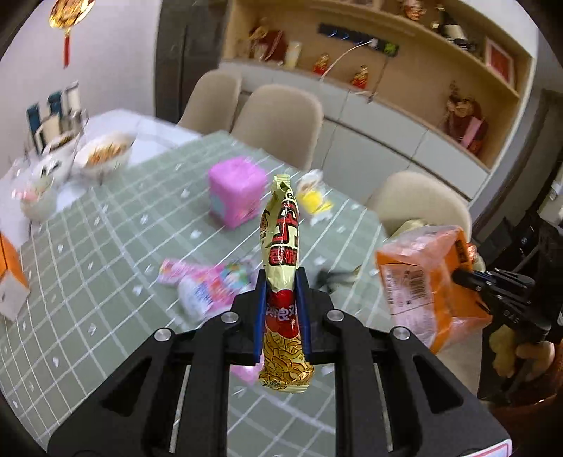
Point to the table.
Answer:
(88, 263)

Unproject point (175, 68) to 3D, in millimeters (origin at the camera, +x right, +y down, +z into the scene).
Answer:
(-816, -1220, 1205)

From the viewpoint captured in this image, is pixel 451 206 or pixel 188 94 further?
pixel 188 94

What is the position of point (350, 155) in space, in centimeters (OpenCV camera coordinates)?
(36.5, -36.0, 104.1)

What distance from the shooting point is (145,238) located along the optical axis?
30.8 centimetres

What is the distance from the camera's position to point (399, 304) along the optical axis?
0.19 metres

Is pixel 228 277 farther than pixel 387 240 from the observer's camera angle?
No

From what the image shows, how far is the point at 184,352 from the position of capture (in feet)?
0.20

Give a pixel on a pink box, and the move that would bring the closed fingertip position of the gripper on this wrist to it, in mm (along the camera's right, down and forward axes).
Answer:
[235, 189], offset (-62, -85, 172)

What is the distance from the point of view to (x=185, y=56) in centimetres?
111.2

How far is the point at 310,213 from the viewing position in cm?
40.0

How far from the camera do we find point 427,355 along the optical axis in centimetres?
5.0

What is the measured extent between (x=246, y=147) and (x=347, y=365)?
0.59m

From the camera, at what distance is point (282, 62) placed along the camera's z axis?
1079 mm

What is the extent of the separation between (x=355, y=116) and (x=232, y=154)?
70.7 cm

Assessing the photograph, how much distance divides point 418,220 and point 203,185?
0.52 metres

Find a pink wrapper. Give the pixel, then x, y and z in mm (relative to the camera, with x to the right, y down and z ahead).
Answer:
[204,284], at (-97, 77, 259)

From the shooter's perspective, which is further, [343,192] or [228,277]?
[343,192]

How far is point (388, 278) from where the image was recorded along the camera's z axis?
0.20 m

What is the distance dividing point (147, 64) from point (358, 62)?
1.68m
